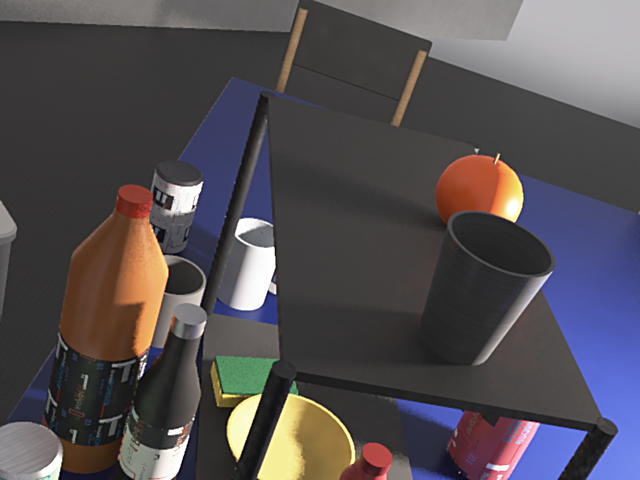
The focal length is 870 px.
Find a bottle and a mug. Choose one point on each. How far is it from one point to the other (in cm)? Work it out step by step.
Bottle: pixel (105, 334), depth ~ 78.4 cm
Mug: pixel (248, 265), depth ~ 114.3 cm
Offset in the image plane ~ 11.2 cm
Depth offset = 114.3 - 78.4 = 35.9 cm
Total distance = sqrt(offset in the image plane**2 + depth offset**2) = sqrt(11.2**2 + 35.9**2) = 37.6 cm
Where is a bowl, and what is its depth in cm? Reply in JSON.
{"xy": [297, 441], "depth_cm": 98.9}
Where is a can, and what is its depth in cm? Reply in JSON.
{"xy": [174, 203], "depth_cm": 118.5}
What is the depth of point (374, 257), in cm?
75.3
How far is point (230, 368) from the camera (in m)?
1.023
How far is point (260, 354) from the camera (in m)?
1.102
